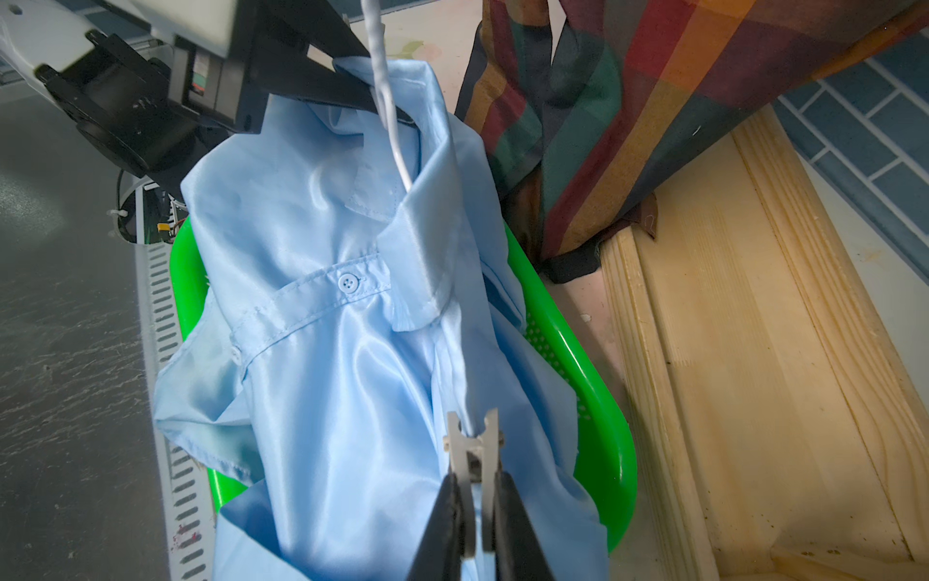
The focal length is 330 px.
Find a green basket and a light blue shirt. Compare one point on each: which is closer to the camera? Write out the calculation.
Green basket: pixel (605, 470), depth ~ 22.9 cm
Light blue shirt: pixel (356, 333), depth ~ 18.9 cm
Depths: 18.9 < 22.9
Answer: light blue shirt
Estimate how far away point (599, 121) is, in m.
0.28
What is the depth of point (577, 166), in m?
0.30
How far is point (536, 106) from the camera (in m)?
0.31
